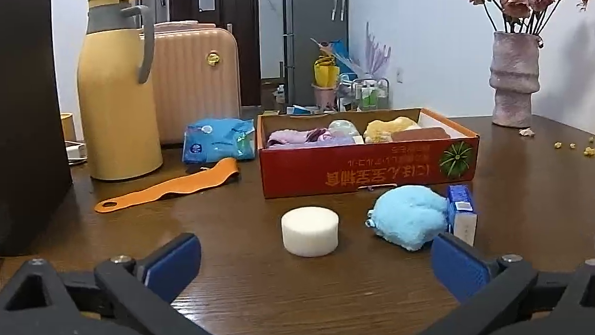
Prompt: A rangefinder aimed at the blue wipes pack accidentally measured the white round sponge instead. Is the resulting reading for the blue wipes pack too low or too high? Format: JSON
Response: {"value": "too low"}

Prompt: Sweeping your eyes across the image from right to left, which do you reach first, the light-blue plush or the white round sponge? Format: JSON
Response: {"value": "the light-blue plush"}

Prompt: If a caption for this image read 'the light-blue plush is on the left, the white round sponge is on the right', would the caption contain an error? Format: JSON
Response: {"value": "yes"}

